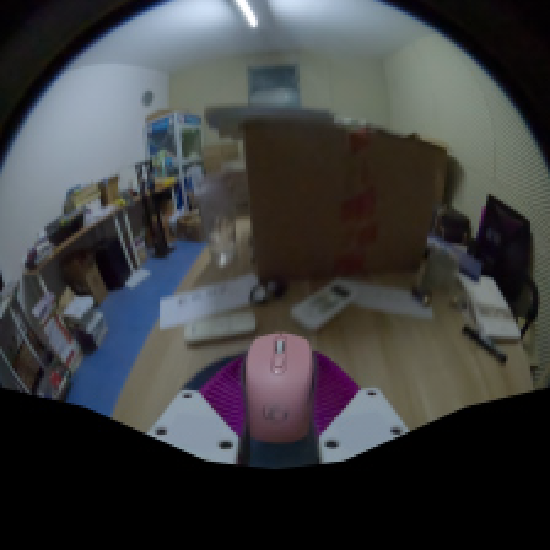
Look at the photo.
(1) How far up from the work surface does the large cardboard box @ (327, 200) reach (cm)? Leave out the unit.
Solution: 30.2
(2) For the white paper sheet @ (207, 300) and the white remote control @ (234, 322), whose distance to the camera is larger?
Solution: white paper sheet
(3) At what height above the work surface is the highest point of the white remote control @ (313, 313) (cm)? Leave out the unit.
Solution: 2.0
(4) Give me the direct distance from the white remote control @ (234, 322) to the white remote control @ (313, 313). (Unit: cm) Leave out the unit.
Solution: 12.8
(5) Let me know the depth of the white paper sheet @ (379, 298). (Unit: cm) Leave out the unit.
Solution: 38.3
